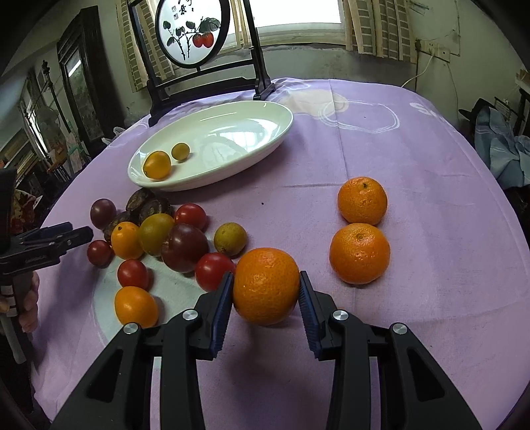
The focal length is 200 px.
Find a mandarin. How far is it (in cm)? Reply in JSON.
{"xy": [266, 286], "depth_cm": 9.5}
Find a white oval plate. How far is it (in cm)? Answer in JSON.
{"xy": [212, 142], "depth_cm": 29.1}
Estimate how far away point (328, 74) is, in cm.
80.1
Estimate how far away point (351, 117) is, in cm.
28.7
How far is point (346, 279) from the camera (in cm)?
12.1
